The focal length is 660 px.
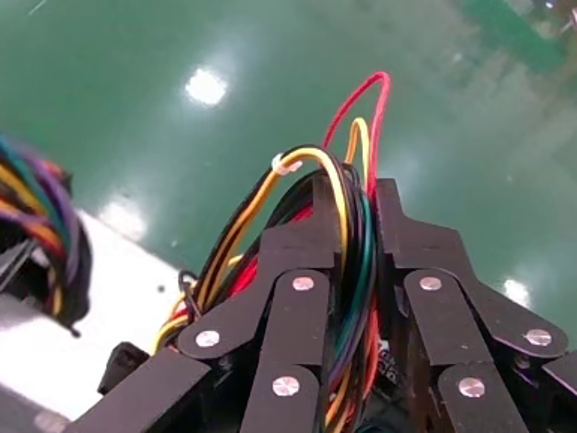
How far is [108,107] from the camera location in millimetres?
1639

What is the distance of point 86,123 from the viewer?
1.56 m

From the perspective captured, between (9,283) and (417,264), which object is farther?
(9,283)

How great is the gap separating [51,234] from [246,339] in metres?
0.15

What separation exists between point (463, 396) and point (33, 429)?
0.20m

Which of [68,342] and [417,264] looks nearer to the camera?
[417,264]

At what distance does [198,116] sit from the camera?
1.81 meters

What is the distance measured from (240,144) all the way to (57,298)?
1600 millimetres

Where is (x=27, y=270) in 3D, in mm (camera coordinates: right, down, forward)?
(-103, 21, 263)

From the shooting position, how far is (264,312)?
109 millimetres

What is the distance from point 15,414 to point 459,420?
7.89 inches

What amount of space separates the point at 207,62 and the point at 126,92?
34.8cm

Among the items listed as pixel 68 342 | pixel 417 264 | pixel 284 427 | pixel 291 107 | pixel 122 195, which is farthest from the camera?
pixel 291 107

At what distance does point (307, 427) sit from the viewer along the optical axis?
0.275ft

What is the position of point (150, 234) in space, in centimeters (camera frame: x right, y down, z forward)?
(-30.9, 3.9, 149.1)

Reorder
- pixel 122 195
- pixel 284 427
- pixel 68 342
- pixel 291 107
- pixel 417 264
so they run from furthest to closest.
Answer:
1. pixel 291 107
2. pixel 122 195
3. pixel 68 342
4. pixel 417 264
5. pixel 284 427

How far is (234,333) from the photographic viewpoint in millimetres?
103

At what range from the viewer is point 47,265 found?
26.3 centimetres

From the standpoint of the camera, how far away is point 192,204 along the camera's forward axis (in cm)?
161.1

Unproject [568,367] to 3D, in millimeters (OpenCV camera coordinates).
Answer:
(40, 22, 93)

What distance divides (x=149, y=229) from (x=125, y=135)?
0.27 m

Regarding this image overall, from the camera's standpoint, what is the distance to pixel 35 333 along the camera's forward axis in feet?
0.81
